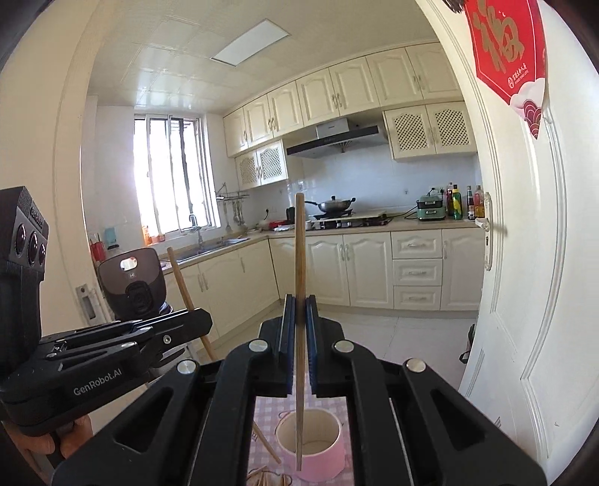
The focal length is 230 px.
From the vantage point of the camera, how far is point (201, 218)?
2377 millimetres

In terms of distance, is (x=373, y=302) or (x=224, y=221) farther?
(x=224, y=221)

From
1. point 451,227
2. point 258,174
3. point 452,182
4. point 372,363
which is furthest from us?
point 258,174

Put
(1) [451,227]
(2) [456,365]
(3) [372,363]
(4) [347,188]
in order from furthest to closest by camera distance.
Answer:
(4) [347,188], (1) [451,227], (2) [456,365], (3) [372,363]

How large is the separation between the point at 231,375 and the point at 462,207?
6.419 feet

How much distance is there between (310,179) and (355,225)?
85.3 centimetres

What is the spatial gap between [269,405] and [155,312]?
0.66 meters

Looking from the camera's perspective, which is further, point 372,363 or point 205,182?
point 205,182

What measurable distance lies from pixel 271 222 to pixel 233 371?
2711 mm

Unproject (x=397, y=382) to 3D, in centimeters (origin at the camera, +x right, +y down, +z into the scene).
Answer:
(3.3, 4.6, 6.2)

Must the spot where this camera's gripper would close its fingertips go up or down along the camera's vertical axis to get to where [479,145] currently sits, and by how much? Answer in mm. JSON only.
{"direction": "up", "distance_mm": 343}

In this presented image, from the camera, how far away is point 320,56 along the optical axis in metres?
1.51

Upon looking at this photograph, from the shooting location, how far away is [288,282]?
2.31 metres

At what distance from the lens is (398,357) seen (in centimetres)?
126.9

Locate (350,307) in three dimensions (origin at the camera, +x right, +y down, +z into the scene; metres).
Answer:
(0.463, 0.574, 2.003)

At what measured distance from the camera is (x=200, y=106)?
2.09m

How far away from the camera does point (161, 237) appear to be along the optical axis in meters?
1.93

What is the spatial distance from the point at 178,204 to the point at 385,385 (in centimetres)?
248.0

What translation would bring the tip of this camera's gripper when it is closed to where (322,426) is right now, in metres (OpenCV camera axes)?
(0.029, 0.191, 0.091)

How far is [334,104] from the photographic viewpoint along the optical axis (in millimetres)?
1750

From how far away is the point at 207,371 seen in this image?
0.07 metres

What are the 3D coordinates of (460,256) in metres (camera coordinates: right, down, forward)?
(1.163, 0.092, 1.369)

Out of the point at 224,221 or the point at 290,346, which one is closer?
the point at 290,346

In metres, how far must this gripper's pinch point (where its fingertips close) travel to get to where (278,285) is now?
2.30

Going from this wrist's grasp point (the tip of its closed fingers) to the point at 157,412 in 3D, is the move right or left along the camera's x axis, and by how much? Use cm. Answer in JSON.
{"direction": "left", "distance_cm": 4.4}

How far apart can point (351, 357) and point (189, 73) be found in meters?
2.19

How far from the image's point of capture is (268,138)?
7.240 ft
